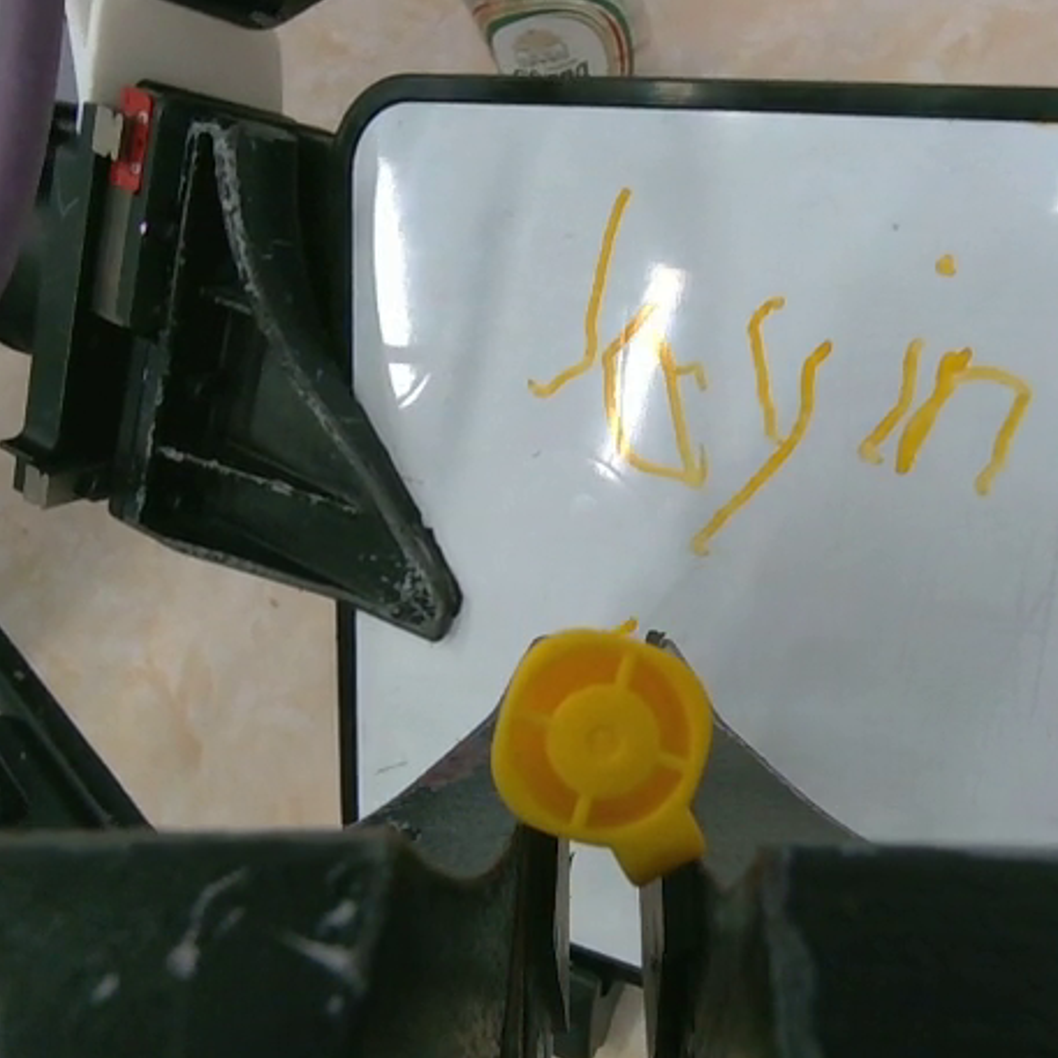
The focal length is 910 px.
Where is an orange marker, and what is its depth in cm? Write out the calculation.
Location: (603, 748)
Edge pixels: (494, 744), (706, 762)
Apparent size = √((706 − 494)² + (762 − 744)²) = 213 px
Real size ≈ 1.8 cm
Distance = focal length × real size / apparent size = 910 × 1.8 / 213 = 7.7 cm
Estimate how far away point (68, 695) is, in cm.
36.1
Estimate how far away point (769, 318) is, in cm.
17.8
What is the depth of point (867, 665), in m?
0.19
